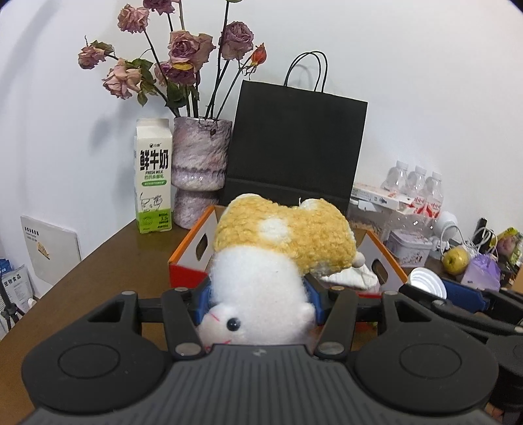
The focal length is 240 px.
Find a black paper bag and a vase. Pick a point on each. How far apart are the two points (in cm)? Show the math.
Black paper bag: pixel (295, 145), depth ≈ 45.2 cm
Vase: pixel (200, 142), depth ≈ 44.4 cm
Gap across the image ≈ 18.1 cm
Depth gap = 45.2 - 44.4 = 0.8 cm
Distance = √(gap across the image² + depth gap²) = √(18.1² + 0.8²) = 18.1 cm
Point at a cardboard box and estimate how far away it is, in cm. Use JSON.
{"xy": [382, 263], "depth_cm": 38.5}
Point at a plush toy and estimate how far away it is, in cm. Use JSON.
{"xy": [267, 244], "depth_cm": 13.2}
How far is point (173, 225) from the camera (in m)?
0.533
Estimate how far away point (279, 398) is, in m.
0.042
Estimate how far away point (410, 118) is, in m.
0.502
